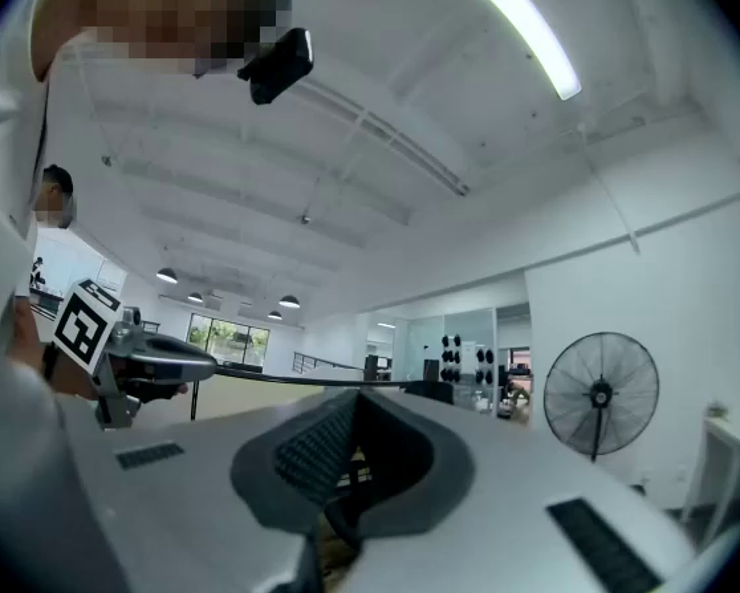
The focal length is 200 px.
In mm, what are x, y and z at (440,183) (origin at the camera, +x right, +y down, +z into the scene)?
(922, -1433, 2269)

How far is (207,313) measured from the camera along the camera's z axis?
6.302m

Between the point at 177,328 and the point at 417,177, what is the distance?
30.832ft

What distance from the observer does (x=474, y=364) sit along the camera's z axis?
3.785 meters

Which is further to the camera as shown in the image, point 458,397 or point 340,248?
point 340,248

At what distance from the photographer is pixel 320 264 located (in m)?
5.323

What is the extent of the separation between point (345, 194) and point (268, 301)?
5725mm

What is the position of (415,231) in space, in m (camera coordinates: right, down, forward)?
(0.760, -1.065, 3.146)

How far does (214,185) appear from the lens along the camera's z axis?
2.765 metres

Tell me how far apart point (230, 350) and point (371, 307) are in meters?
6.332

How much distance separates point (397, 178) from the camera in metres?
2.579

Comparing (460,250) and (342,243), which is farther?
(342,243)

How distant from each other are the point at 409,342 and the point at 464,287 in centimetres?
346.6

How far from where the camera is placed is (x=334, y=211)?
3.507 metres

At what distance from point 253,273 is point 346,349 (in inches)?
152.22

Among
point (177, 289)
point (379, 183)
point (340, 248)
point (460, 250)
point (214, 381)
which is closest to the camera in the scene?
point (214, 381)

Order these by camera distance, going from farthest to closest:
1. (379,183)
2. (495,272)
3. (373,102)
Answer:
(379,183) → (495,272) → (373,102)

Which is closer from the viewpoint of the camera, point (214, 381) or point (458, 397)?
point (214, 381)

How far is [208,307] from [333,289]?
4.961m

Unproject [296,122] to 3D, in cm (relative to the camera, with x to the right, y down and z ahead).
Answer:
(-84.5, -203.3, 177.3)

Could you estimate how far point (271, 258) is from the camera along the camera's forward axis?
17.257ft

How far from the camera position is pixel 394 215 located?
3.235 meters

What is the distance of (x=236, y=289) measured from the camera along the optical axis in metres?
6.682
